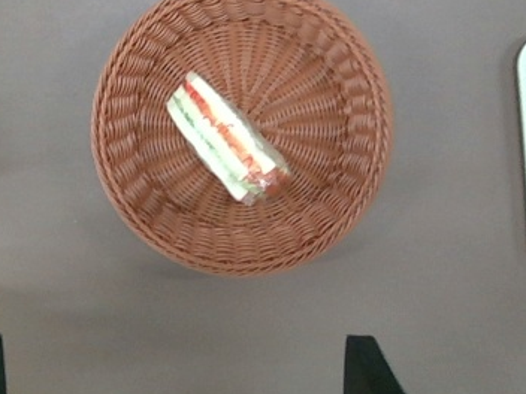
Q1. Which would take fewer copies to span the length of a table: the sandwich or the basket seen at x=145, y=166?
A1. The basket.

Q2. If you rescaled a life-size picture of the basket seen at x=145, y=166 to the real size of the sandwich, would it get smaller?
A2. Yes.

Q3. If something struck the basket seen at x=145, y=166 on its right as seen in the photo, would the basket seen at x=145, y=166 move toward the middle or the edge of the frame?
A3. The edge.

